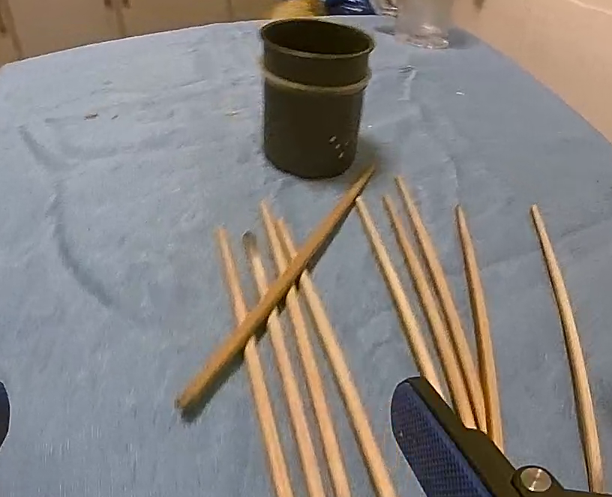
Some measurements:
### Please compare the point at column 400, row 78 and the point at column 512, row 479 and say which is nearer to the camera.
The point at column 512, row 479.

### In this picture, how far from the camera is the dark round holder at column 315, row 99 in centimeters? (Use "N/A" if it's out of view.)
About 29.1 centimetres.

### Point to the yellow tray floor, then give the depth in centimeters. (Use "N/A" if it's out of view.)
N/A

### Compute the depth of the point at column 214, row 411 in camera coordinates. Give it in centimeters.
About 20.6 centimetres.

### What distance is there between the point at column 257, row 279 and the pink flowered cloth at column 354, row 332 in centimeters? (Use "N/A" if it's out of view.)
N/A

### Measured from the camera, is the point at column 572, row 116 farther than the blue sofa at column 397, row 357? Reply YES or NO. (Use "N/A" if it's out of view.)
N/A

